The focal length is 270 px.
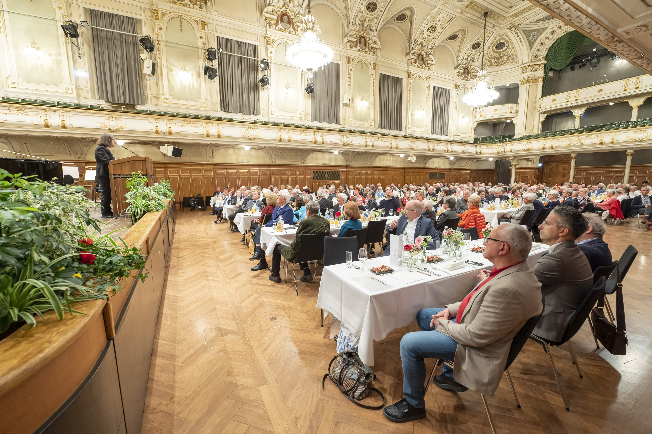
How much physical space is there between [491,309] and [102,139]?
217 inches

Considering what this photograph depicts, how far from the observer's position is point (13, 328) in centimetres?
102

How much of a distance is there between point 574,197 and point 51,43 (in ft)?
63.4

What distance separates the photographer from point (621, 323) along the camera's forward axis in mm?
2379

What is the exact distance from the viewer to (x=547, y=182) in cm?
2056

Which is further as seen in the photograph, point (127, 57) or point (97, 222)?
point (127, 57)

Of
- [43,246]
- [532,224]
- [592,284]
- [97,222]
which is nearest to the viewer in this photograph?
[43,246]

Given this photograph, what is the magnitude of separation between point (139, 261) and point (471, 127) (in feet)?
78.4

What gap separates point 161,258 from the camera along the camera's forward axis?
398cm

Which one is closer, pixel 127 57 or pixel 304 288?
pixel 304 288

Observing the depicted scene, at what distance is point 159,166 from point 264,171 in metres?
4.90

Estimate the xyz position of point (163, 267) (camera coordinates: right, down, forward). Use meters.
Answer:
(-2.52, 0.78, 4.19)

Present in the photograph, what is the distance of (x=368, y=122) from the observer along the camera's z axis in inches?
649

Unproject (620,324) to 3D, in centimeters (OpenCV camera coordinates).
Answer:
(260, 96, 239)

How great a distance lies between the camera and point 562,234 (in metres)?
2.22

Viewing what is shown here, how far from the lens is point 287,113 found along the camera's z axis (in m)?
14.1

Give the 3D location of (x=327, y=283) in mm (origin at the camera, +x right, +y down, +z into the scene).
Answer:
(19, 682, 2764)

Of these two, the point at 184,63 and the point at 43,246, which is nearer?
the point at 43,246

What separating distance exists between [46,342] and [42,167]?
5.84 m

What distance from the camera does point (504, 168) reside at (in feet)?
73.7

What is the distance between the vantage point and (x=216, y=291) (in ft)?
13.3

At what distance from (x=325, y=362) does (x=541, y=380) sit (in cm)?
189

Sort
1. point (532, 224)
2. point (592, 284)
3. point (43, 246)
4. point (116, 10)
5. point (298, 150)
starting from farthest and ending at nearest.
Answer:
1. point (298, 150)
2. point (116, 10)
3. point (532, 224)
4. point (592, 284)
5. point (43, 246)
